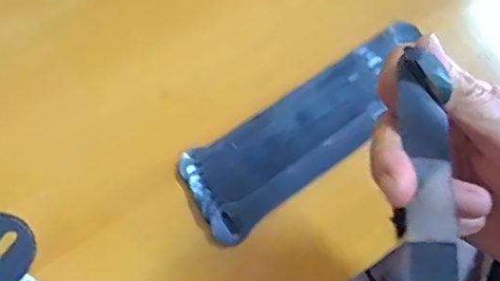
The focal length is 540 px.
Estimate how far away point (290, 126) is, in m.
0.381
